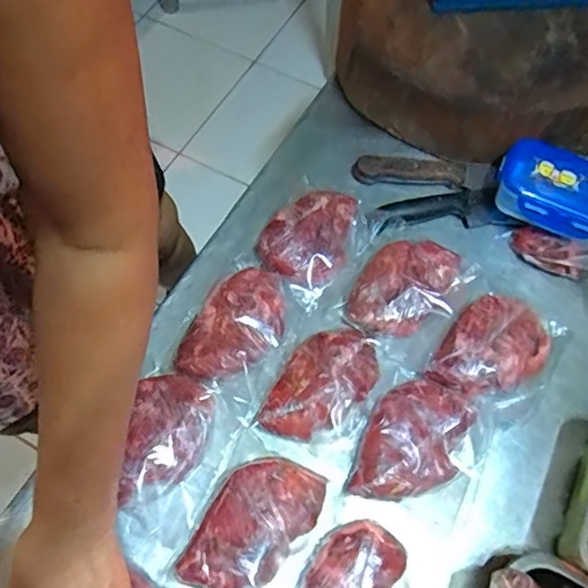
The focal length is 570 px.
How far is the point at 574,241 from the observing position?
0.61 metres

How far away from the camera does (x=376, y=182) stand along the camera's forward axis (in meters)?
0.68

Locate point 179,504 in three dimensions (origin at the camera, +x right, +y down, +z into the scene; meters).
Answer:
(-0.103, 0.188, 0.513)

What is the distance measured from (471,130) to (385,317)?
0.750ft

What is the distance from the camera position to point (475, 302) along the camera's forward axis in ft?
1.98

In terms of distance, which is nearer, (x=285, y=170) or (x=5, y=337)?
(x=5, y=337)

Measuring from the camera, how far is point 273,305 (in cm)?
58.7

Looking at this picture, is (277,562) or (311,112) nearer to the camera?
(277,562)

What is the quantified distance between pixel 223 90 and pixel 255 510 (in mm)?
1416

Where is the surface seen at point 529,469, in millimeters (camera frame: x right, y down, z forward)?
(227, 169, 551)

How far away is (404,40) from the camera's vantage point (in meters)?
0.66

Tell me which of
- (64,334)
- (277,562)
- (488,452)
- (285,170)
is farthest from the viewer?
(285,170)

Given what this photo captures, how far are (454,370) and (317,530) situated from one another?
20.1cm

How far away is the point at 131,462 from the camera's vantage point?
1.678 ft

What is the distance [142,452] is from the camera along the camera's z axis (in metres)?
0.52

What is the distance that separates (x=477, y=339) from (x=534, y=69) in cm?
32.0

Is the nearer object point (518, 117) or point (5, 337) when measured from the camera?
point (5, 337)

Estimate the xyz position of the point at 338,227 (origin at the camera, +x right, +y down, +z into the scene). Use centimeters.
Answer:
(4.9, -7.4, 62.9)

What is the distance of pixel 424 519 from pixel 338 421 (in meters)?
0.12

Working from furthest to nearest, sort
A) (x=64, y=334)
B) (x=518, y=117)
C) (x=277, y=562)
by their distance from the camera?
1. (x=518, y=117)
2. (x=277, y=562)
3. (x=64, y=334)

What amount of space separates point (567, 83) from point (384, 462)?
0.46m

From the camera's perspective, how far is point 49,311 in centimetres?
37.1

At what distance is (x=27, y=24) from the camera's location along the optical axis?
24.2 centimetres
